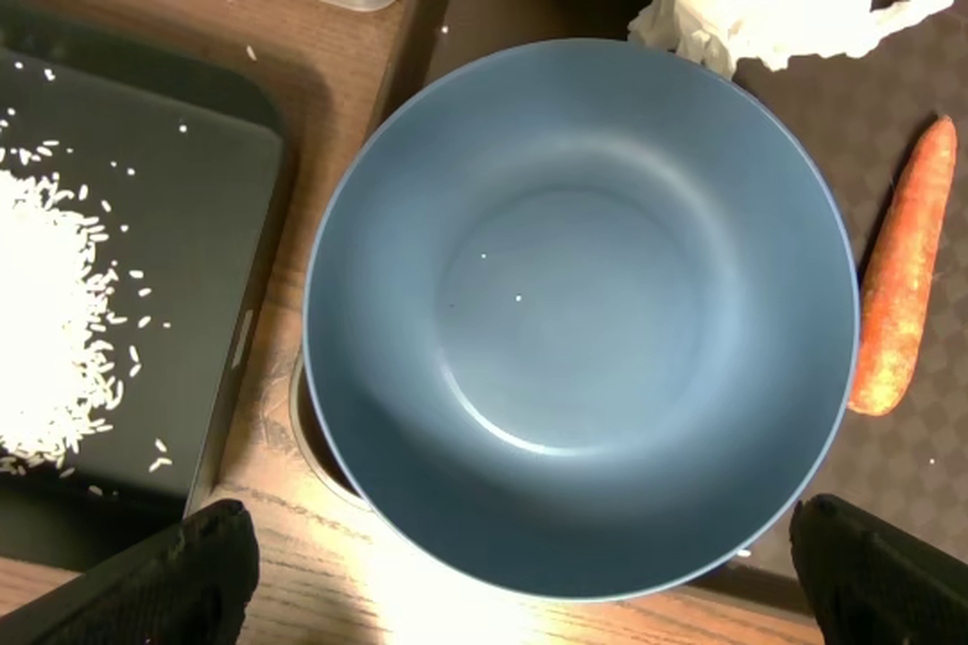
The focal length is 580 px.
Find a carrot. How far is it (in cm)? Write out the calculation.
Position in the image: (900, 269)
Opposite edges: (873, 413), (926, 132)
Span in pixels = sqrt((926 - 873)**2 + (413 - 132)**2) = 286 px
True span ~ 12.6 cm
Distance = focal length * true span / span in pixels = 580 * 12.6 / 286 = 25.6 cm
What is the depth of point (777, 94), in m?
0.258
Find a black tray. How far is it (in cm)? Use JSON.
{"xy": [199, 199], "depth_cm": 23.6}
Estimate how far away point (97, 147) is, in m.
0.231
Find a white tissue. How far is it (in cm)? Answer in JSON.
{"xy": [717, 33], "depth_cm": 23.4}
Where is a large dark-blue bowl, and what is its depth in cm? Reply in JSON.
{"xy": [581, 298], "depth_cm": 25.2}
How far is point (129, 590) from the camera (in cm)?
6.6
